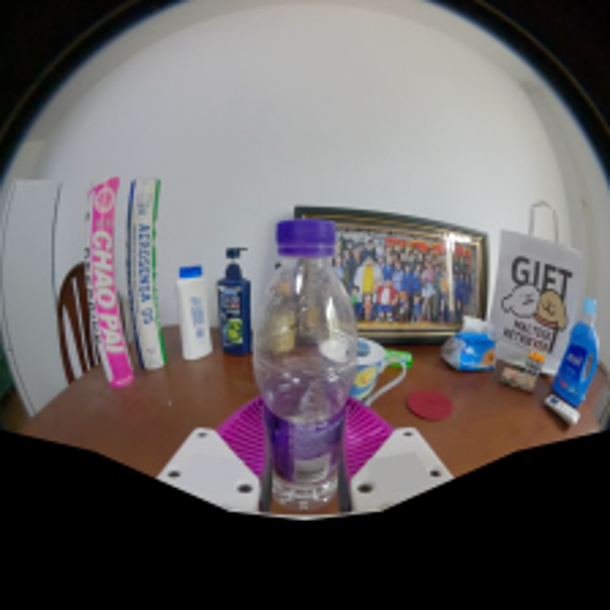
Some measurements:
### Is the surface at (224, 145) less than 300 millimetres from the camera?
No.

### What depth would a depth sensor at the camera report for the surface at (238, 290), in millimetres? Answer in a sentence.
I'd say 481 millimetres.

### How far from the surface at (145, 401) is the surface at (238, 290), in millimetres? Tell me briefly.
Straight line: 292 millimetres.

